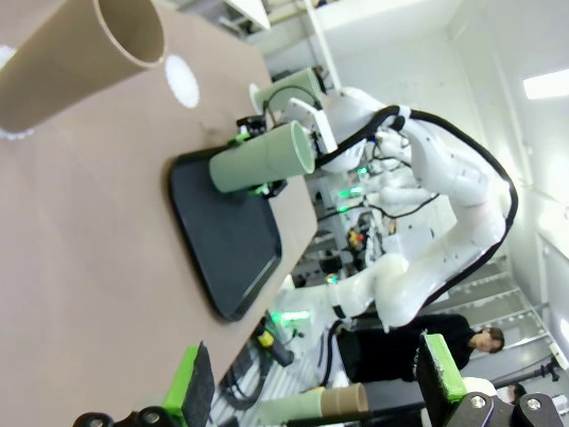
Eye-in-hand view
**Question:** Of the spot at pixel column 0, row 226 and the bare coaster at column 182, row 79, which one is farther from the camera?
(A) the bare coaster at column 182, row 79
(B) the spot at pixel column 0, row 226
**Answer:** (A) the bare coaster at column 182, row 79

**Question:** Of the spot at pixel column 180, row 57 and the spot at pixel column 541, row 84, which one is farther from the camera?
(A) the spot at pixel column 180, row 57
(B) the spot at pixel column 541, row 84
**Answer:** (B) the spot at pixel column 541, row 84

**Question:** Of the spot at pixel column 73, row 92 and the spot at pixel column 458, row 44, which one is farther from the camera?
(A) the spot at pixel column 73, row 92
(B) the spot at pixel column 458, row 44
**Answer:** (B) the spot at pixel column 458, row 44

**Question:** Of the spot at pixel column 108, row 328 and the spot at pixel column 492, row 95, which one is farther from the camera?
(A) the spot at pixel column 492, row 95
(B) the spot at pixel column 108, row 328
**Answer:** (A) the spot at pixel column 492, row 95

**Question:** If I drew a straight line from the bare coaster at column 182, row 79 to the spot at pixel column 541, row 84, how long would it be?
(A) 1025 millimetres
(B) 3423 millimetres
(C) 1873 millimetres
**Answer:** (B) 3423 millimetres

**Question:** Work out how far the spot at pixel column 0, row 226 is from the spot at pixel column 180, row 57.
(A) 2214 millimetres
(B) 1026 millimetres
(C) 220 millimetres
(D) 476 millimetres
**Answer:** (D) 476 millimetres

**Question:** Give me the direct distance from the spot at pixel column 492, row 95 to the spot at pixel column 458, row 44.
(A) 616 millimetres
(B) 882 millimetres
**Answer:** (B) 882 millimetres

